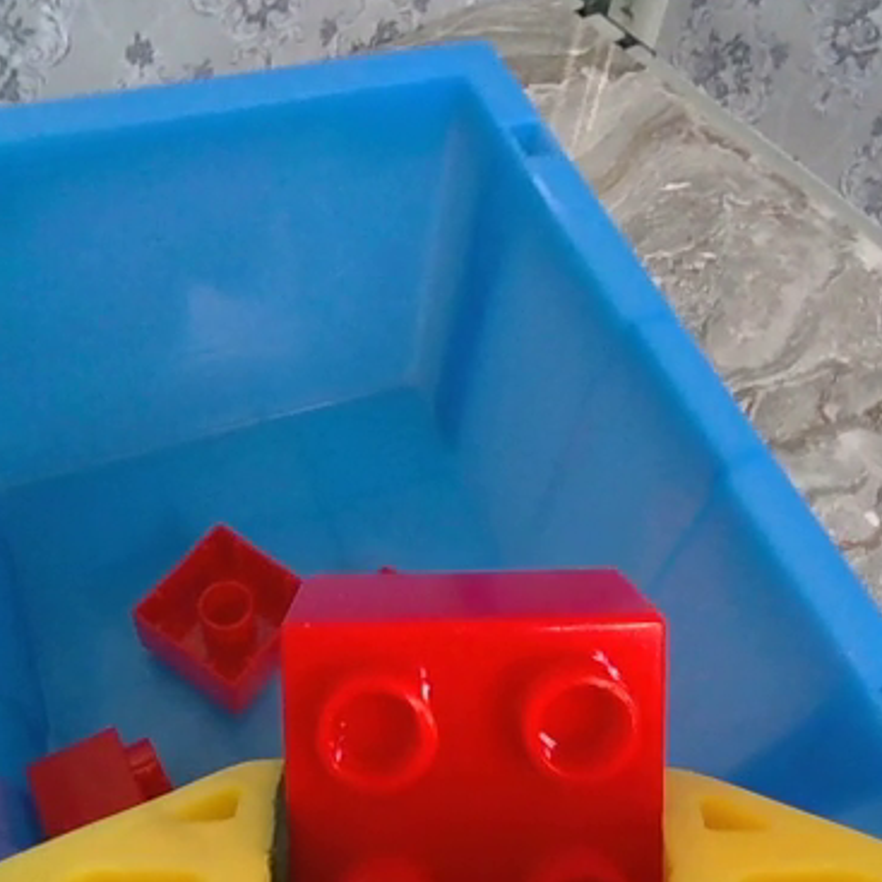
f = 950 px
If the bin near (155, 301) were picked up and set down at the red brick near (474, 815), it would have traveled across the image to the right.
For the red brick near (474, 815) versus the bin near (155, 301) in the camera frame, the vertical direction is down.
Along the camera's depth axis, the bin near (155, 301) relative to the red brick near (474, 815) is farther.
